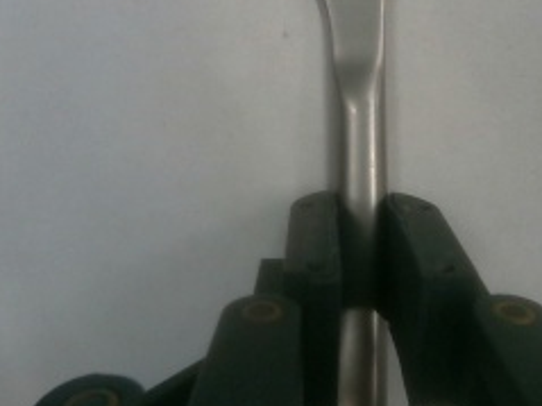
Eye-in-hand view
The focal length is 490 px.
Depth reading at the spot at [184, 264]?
Around 0.11 m.

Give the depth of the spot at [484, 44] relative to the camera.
Around 0.10 m.

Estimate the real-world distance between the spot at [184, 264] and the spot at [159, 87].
Around 0.04 m.

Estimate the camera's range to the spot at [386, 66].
Around 0.10 m.

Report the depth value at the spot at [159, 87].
Around 0.11 m.

